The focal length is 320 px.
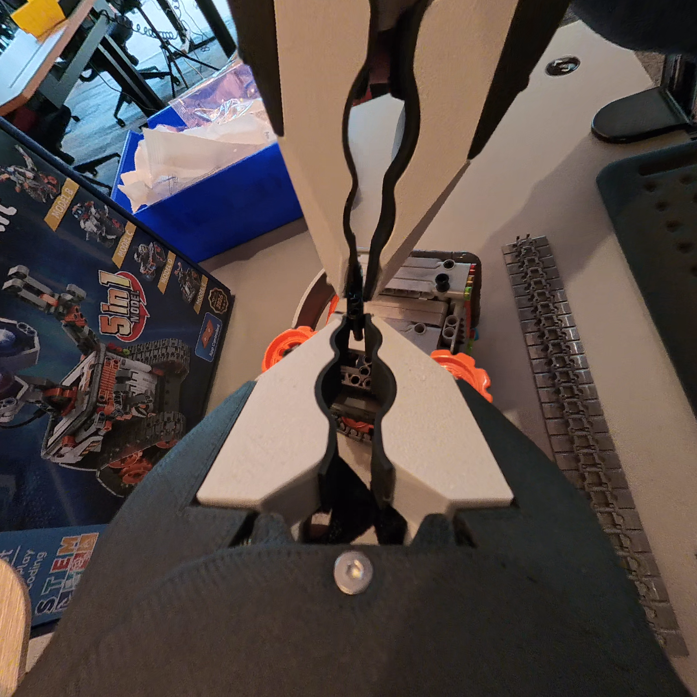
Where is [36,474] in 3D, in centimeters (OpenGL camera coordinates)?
(-21.3, -8.6, -22.2)

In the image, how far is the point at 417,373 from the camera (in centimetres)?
9.7

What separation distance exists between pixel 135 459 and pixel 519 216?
425mm

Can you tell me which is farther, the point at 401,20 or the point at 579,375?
the point at 579,375

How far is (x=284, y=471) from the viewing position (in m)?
0.069

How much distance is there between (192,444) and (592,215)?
0.366m

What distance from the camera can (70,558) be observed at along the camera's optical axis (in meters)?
0.235

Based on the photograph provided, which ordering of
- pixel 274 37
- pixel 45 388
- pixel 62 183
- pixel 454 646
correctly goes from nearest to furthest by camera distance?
pixel 454 646, pixel 274 37, pixel 45 388, pixel 62 183

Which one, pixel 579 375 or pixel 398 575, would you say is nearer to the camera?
pixel 398 575

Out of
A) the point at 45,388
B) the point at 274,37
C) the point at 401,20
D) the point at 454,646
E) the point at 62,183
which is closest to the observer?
the point at 454,646

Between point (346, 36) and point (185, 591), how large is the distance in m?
0.127

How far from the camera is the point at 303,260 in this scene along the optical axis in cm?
39.4

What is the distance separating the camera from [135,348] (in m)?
0.289

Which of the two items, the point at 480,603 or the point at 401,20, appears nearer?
the point at 480,603

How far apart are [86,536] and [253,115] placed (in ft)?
1.404

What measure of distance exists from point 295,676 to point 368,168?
473 mm

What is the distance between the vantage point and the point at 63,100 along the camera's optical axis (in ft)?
5.315

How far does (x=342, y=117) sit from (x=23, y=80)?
232.4 cm

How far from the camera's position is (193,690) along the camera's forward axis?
0.039 m

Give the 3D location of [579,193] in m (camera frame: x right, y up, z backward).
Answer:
(0.223, 0.148, -0.299)

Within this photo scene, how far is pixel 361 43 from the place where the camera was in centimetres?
8.6

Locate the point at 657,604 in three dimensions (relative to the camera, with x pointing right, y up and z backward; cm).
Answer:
(18.0, -14.9, -17.8)

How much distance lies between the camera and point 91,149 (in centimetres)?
292.2
